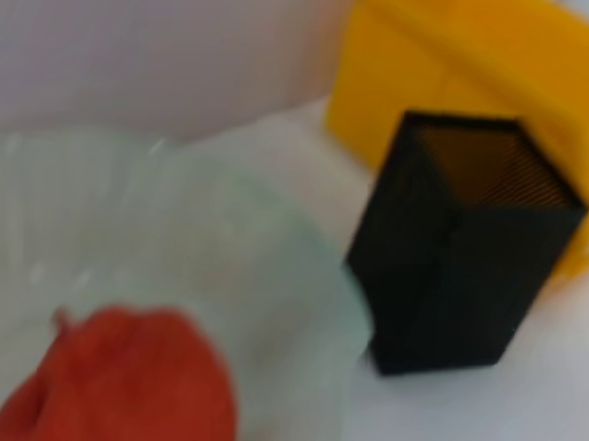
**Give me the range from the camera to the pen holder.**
0.296 m

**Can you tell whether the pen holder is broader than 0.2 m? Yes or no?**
No

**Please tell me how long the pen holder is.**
0.141 m

